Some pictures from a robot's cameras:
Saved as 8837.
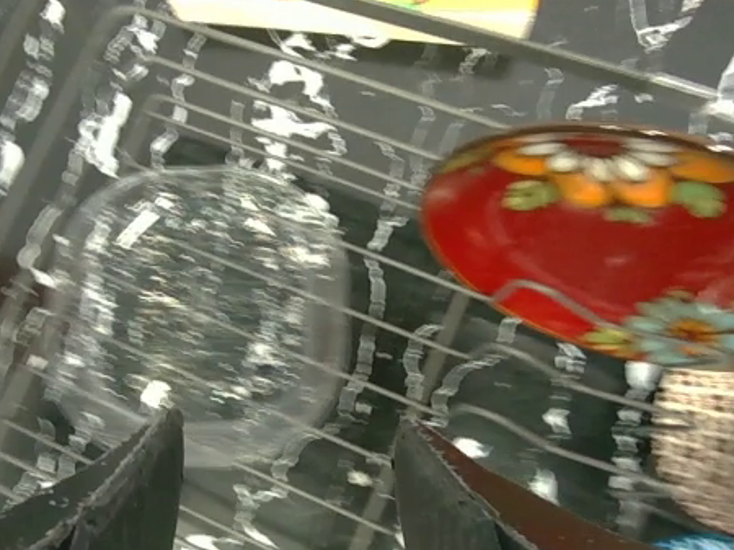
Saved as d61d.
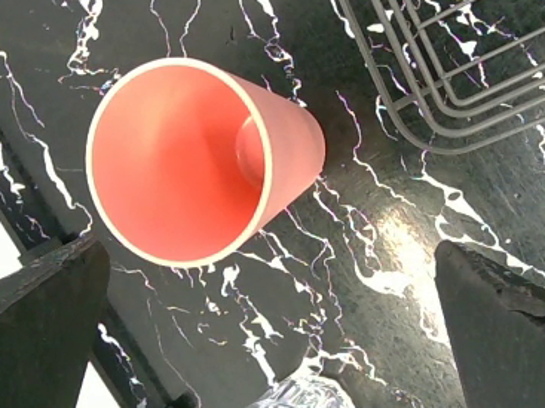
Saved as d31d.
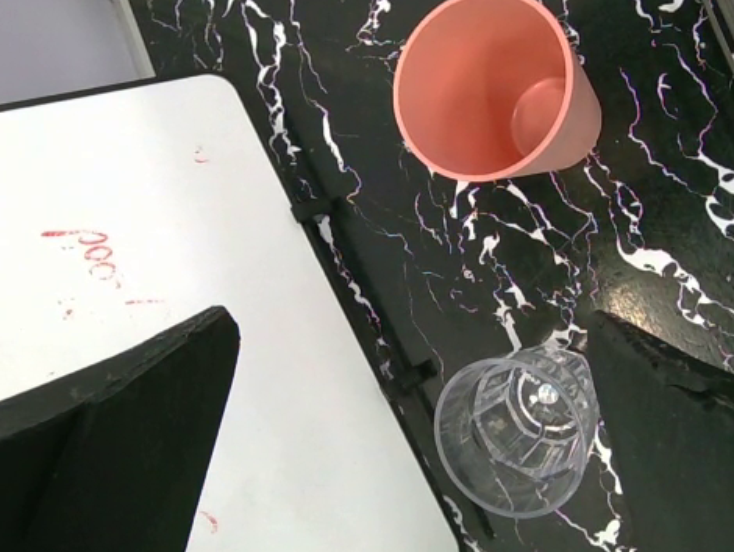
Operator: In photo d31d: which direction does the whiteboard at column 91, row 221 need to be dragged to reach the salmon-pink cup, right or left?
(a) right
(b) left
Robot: (a) right
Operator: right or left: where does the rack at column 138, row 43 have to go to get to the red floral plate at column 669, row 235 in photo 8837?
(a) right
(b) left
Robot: (a) right
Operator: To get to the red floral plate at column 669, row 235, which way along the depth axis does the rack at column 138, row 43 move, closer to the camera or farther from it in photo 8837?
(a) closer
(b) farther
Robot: (a) closer
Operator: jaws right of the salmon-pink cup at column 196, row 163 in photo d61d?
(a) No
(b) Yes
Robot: (b) Yes
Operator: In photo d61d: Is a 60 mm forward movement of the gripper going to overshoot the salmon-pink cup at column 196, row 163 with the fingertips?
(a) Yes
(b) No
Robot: (b) No
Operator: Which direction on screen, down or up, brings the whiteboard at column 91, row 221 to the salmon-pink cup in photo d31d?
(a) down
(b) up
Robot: (b) up
